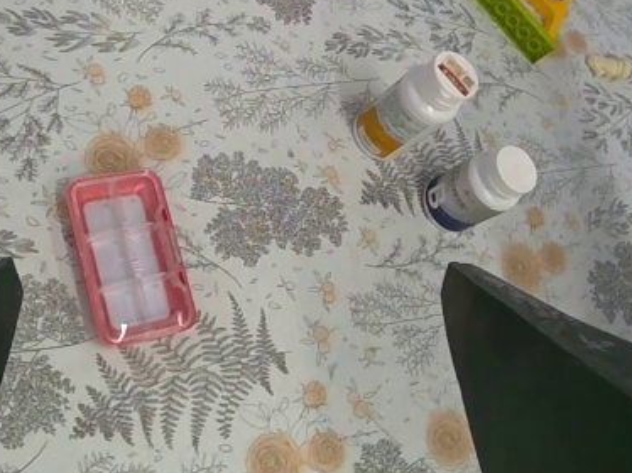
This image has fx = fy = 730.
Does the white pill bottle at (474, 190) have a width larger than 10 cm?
No.
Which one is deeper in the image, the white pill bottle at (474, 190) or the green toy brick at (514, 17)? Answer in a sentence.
Of the green toy brick at (514, 17) and the white pill bottle at (474, 190), the one with the larger depth is the green toy brick.
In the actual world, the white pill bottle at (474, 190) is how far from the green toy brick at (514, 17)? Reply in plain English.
Straight-line distance, the white pill bottle at (474, 190) to the green toy brick at (514, 17): 25.4 cm.
